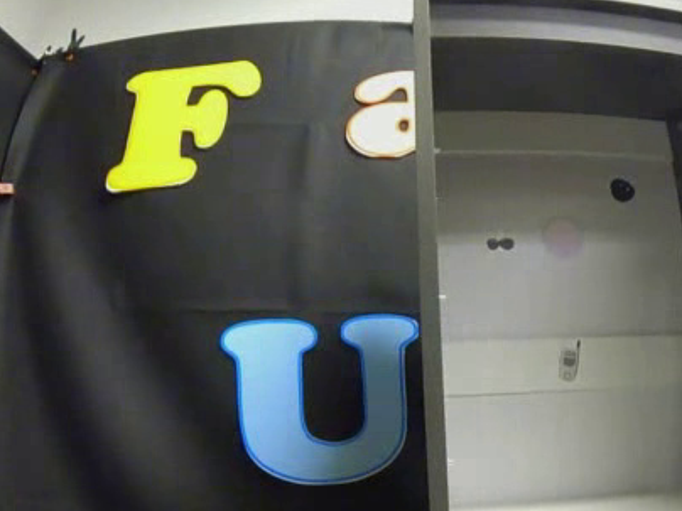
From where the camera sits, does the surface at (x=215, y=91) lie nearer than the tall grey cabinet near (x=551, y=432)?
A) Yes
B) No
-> B
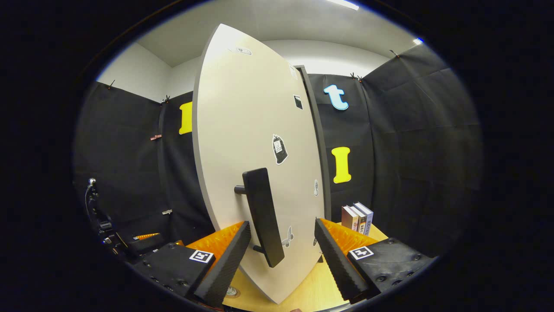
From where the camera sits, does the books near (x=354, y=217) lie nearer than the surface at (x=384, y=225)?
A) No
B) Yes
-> B
